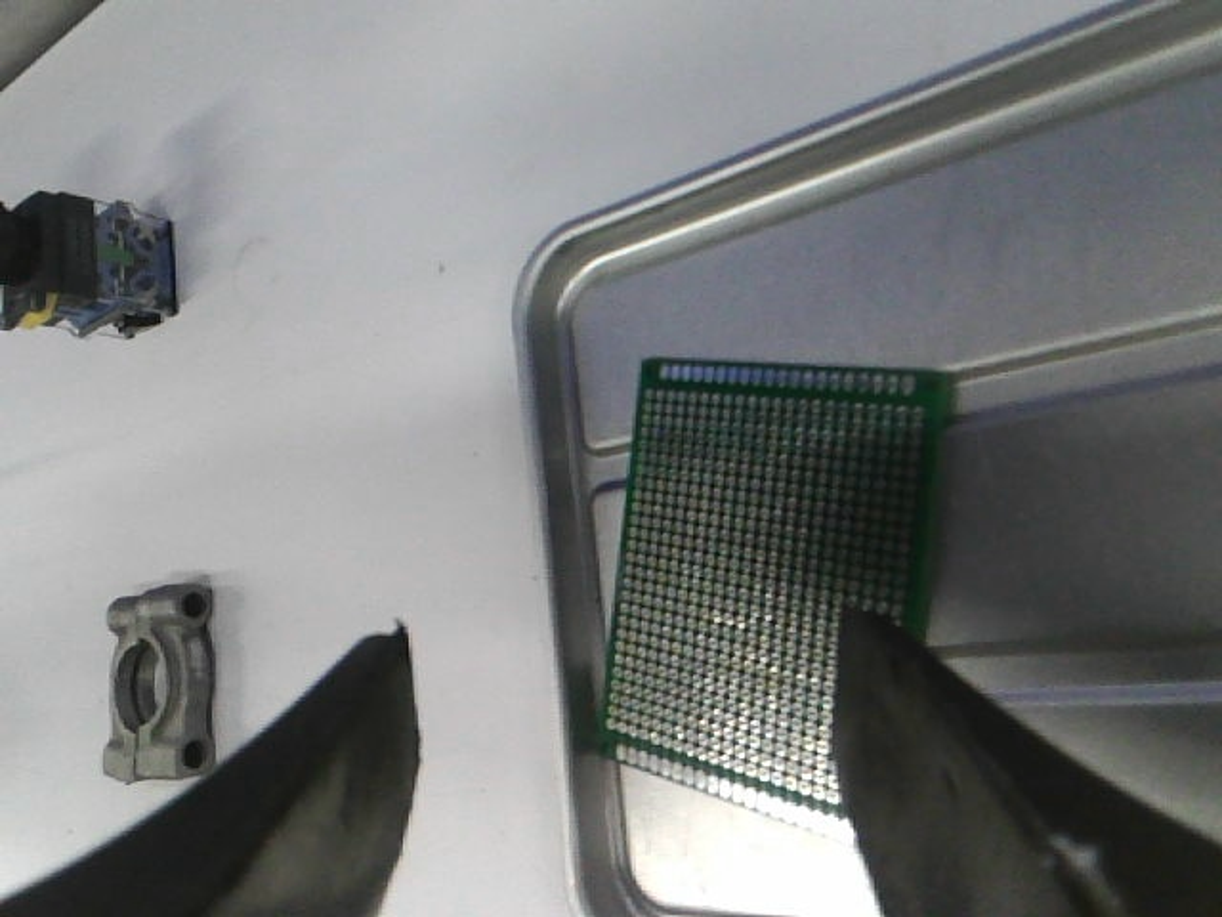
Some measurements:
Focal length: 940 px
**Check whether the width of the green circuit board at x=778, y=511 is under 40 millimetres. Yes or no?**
No.

